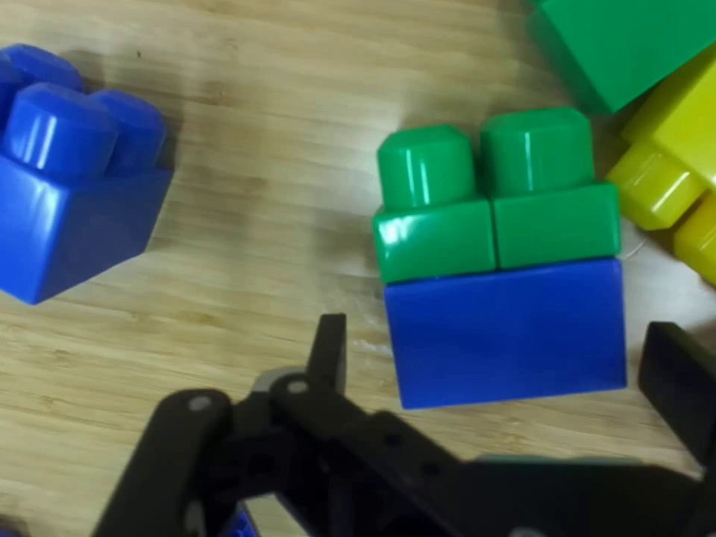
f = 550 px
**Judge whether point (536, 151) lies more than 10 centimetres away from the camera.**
yes

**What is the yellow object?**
A toy building block

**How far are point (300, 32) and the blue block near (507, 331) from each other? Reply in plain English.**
Measured point to point, point (300, 32) and the blue block near (507, 331) are 12.4 centimetres apart.

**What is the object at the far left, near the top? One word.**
Block

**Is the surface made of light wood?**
Yes, it looks like light wood.

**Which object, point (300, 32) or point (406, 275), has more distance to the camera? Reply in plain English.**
Comparing point (300, 32) with point (406, 275), the object at greater depth is point (300, 32).

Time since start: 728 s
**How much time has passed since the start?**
728 seconds have passed since the start.

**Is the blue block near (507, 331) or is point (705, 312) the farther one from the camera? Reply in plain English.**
Comparing the blue block near (507, 331) with point (705, 312), the object at greater depth is point (705, 312).

